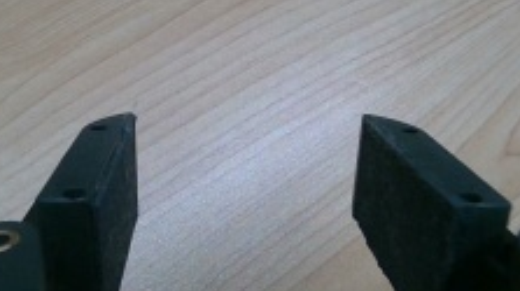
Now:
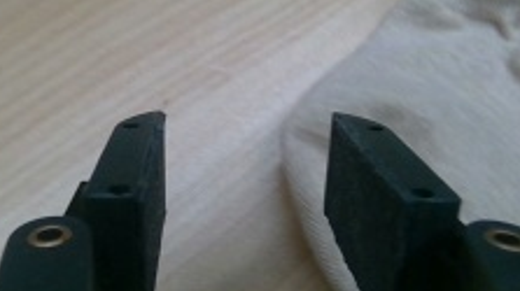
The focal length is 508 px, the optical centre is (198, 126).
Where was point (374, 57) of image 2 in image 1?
[495, 79]
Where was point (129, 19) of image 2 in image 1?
[269, 32]
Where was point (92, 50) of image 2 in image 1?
[238, 56]
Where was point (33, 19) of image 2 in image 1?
[182, 26]
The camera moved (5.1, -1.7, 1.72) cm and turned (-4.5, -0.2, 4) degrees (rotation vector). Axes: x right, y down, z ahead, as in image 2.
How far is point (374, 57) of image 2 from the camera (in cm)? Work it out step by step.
Match in image 1: (495, 79)
Lens distortion: small
Corrected for the turn = (495, 79) rotated by (4.5, 0.2, -4) degrees = (496, 17)
Disparity in x = 496 - 374 = 122 px
Pixels from centre = 496 - 198 = 298 px
Depth = (focal length * move right - pixels from centre * move ahead) / disparity = (508 * 5.1 - 298 * 1.72) / 122 = (2590.8 - 512.56) / 122 = 2078.24 / 122 = 17.0 cm
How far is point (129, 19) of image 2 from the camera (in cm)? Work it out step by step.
Match in image 1: (269, 32)
Lens distortion: small
Corrected for the turn = (269, 32) rotated by (4.5, 0.2, -4) degrees = (264, -15)
Disparity in x = 264 - 129 = 135 px
Pixels from centre = 264 - 198 = 66 px
Depth = (focal length * move right - pixels from centre * move ahead) / disparity = (508 * 5.1 - 66 * 1.72) / 135 = (2590.8 - 113.52) / 135 = 2477.28 / 135 = 18.4 cm
